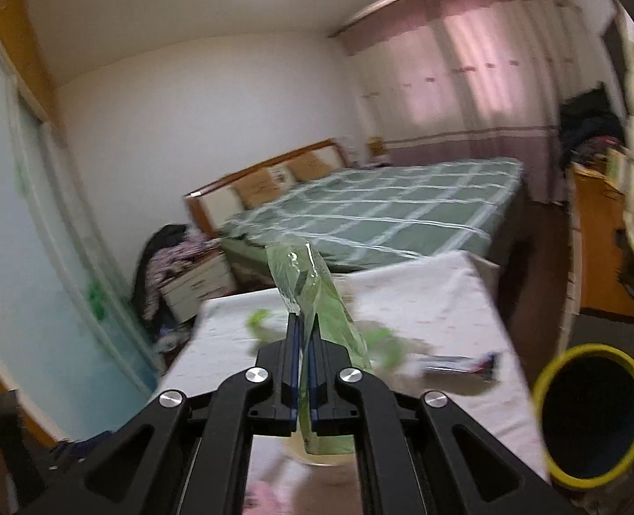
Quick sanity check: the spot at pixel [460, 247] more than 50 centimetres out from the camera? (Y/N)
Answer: Y
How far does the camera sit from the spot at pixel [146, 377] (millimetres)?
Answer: 1302 millimetres
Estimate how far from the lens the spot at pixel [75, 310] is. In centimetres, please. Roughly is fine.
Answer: 73 centimetres
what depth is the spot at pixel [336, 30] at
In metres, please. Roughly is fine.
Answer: 2.87 metres
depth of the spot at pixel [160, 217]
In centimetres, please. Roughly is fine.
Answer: 219 centimetres
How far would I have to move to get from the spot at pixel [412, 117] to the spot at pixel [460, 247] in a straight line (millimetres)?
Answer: 2684 millimetres
